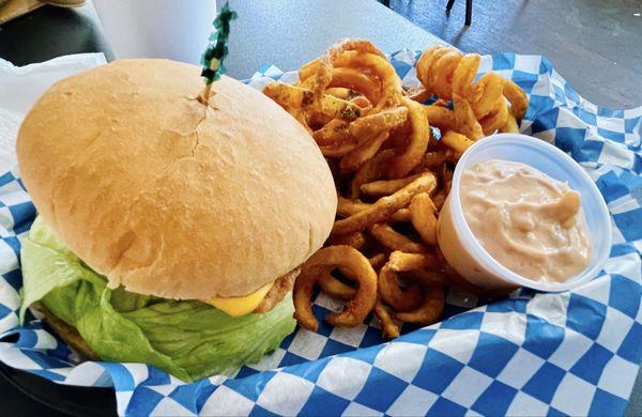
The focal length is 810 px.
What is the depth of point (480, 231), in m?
0.313
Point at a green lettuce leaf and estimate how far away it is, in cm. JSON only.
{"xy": [144, 315], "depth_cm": 28.4}
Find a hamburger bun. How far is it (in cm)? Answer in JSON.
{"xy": [176, 180], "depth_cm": 26.7}
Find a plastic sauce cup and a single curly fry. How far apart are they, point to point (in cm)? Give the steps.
Plastic sauce cup: at (546, 164), depth ≈ 35.1 cm
Single curly fry: at (385, 205), depth ≈ 32.8 cm
Difference across the image ≈ 7.4 cm
Depth difference = 35.1 - 32.8 = 2.3 cm
Distance = sqrt(difference across the image^2 + depth difference^2) = sqrt(7.4^2 + 2.3^2) = 7.7 cm
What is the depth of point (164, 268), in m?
0.262
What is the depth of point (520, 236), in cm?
30.9
